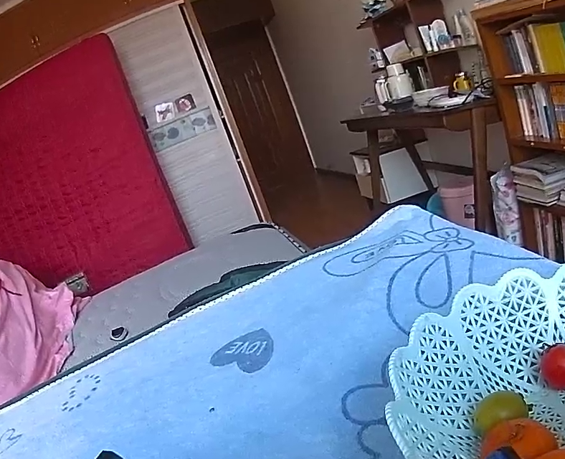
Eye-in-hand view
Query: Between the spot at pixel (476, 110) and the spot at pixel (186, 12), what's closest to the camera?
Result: the spot at pixel (476, 110)
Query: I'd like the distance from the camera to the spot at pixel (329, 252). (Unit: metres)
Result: around 0.57 m
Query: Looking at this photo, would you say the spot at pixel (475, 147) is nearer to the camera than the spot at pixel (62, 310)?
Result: yes
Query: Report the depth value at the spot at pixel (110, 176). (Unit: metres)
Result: around 2.92 m
